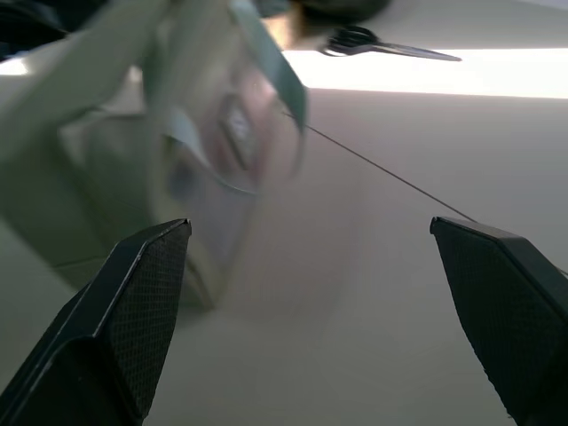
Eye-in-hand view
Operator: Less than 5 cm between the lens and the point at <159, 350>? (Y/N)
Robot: N
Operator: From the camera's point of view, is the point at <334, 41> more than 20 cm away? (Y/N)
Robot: Y
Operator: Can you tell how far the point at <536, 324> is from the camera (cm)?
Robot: about 6 cm
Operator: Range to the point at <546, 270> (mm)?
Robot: about 66 mm
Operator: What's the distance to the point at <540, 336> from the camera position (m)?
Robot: about 0.06 m
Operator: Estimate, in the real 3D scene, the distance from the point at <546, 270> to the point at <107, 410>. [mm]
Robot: about 85 mm
